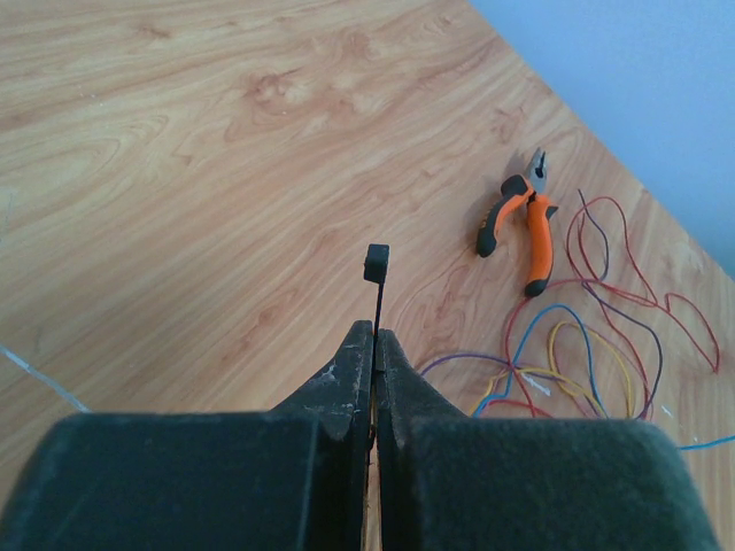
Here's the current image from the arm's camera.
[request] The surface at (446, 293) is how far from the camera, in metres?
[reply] 0.286 m
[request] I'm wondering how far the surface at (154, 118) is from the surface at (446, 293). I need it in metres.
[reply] 0.195 m
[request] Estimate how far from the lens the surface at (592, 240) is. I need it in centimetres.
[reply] 41.3 cm
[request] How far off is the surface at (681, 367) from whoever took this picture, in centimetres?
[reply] 38.8 cm
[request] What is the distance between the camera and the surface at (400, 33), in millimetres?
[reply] 412 mm
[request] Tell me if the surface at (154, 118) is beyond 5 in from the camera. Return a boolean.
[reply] True
